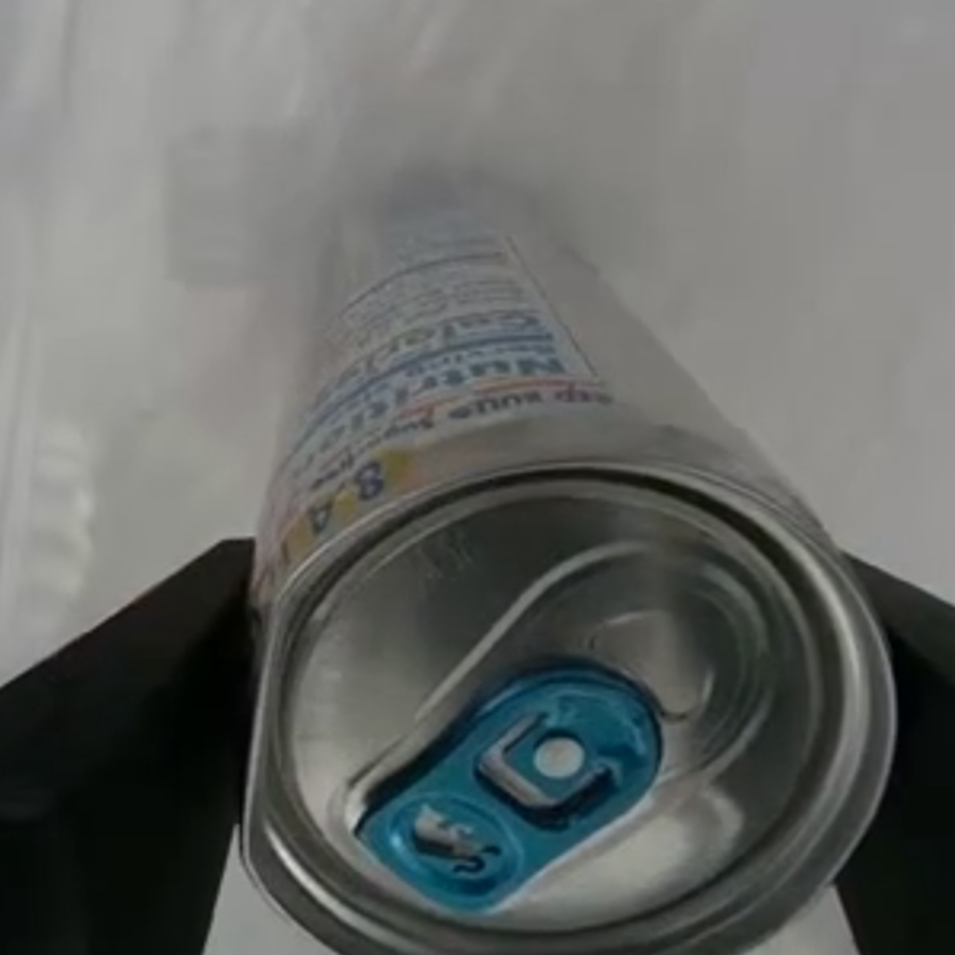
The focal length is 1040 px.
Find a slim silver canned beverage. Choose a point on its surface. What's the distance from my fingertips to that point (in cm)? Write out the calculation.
Where the fingertips would meet: pixel (495, 581), depth ≈ 11.0 cm
Slim silver canned beverage: pixel (576, 691), depth ≈ 7.7 cm
Ahead = object depth - fingertip depth = 7.7 - 11.0 = -3.3 cm
Right of the fingertips ≈ 0.3 cm
Down from the fingertips ≈ 0.3 cm
Total distance = sqrt(ahead^2 + right^2 + down^2) = sqrt((-3.3)^2 + 0.3^2 + 0.3^2) = 3.3 cm
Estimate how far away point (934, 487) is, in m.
0.218
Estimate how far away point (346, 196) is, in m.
0.196
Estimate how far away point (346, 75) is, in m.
0.188
